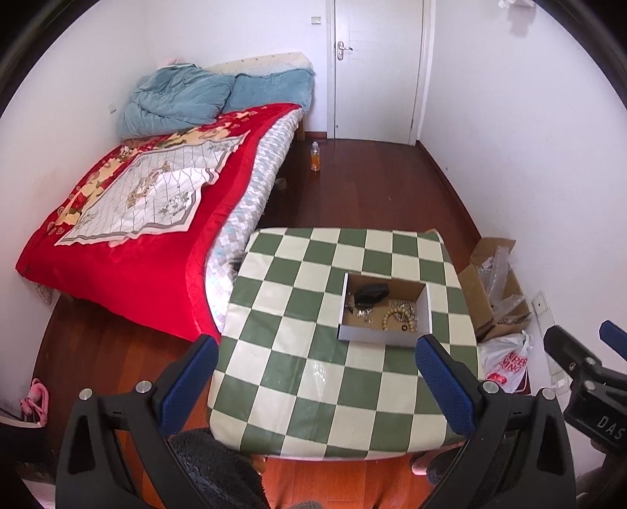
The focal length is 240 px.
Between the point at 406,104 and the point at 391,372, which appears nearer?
the point at 391,372

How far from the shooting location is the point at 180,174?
2.626ft

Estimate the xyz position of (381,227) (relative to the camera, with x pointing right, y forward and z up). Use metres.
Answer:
(0.370, 1.298, 0.212)

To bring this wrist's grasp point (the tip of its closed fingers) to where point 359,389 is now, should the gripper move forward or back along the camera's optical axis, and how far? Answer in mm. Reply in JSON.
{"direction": "forward", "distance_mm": 262}

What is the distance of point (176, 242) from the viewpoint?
1.822 ft

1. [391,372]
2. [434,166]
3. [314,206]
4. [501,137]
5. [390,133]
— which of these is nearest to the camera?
[391,372]

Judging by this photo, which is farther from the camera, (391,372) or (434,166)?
(434,166)

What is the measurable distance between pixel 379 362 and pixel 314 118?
2.250 meters

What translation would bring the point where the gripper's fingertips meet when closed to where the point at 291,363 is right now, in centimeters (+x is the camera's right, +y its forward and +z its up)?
(-4.4, 29.7, -15.1)

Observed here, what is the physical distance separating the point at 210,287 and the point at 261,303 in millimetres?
143

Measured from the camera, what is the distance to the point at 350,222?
1.323 metres

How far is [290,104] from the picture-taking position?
4.916 ft

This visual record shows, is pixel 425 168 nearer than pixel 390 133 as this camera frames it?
Yes

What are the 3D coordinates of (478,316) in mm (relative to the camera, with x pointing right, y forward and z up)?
(639, 769, -200)

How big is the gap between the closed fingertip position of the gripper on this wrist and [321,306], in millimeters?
380

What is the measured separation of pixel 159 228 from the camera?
23.11 inches

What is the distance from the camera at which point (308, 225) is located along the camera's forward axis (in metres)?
1.311

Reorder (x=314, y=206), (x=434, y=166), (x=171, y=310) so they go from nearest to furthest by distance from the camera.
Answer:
1. (x=171, y=310)
2. (x=314, y=206)
3. (x=434, y=166)

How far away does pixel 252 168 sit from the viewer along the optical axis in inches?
34.11

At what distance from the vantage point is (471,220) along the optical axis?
4.101ft

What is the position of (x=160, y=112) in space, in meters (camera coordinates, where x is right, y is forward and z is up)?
(-1.161, 1.255, 1.149)

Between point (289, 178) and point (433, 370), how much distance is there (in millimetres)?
1706

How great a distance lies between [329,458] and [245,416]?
0.168 metres

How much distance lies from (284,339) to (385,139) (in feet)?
7.557

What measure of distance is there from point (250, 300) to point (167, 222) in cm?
37.1

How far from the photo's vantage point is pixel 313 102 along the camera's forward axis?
1.862 m

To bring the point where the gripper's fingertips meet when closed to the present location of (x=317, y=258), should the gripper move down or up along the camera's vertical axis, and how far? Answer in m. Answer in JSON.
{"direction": "up", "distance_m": 0.053}
